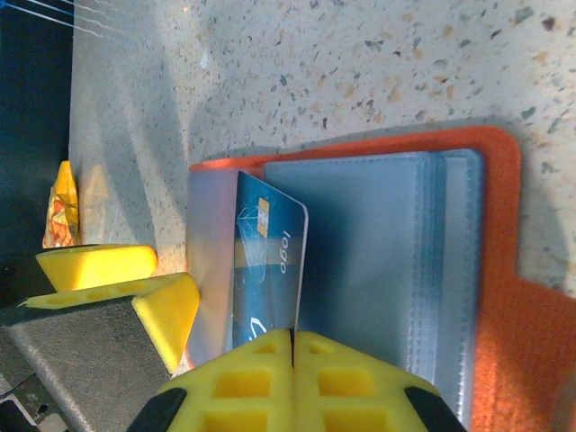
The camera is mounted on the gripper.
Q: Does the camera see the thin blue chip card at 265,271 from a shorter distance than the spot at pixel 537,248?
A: no
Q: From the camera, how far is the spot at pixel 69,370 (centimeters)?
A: The camera is 11.3 cm from the spot at pixel 69,370.
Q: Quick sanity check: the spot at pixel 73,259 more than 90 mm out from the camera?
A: yes
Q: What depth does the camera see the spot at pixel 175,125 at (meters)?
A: Roughly 0.206 m from the viewpoint.
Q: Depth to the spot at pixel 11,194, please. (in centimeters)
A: Approximately 53.8 cm.
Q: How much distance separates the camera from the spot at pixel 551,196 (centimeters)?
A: Looks like 6.5 cm.
